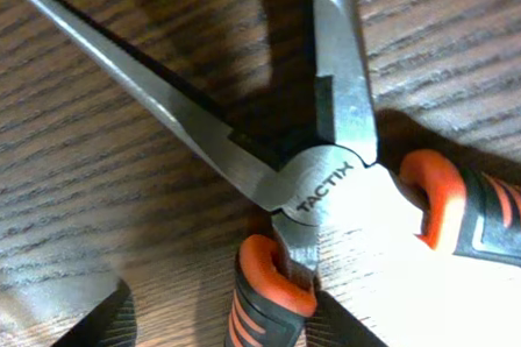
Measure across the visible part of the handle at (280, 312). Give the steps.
Physical size ≈ 1.6 cm
Edges: (232, 306), (307, 316)
Size in pixels = √((307 - 232)² + (316 - 306)²) = 76 px
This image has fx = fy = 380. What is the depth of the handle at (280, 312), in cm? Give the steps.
Depth = focal length · physical size / size in pixels = 380 · 1.6 / 76 = 8.0 cm
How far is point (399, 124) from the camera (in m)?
0.075
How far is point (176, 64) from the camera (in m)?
0.069
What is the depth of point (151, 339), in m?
0.103
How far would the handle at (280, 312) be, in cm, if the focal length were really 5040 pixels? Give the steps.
Depth = focal length · physical size / size in pixels = 5040 · 1.6 / 76 = 106.1 cm
